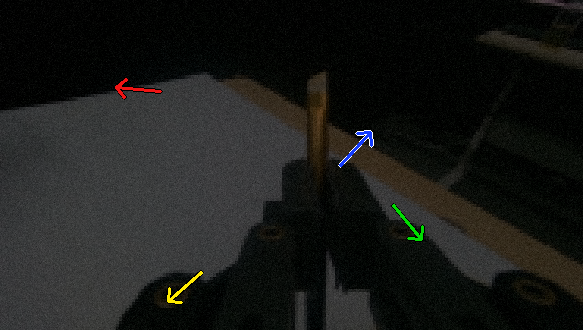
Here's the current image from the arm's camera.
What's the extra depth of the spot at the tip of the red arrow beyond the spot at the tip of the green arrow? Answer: Roughly 1046mm.
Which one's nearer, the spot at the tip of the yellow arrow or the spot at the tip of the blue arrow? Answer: The spot at the tip of the yellow arrow.
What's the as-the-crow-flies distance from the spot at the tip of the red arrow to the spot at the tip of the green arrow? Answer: Roughly 1286mm.
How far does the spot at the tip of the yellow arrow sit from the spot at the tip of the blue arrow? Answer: Roughly 1930mm.
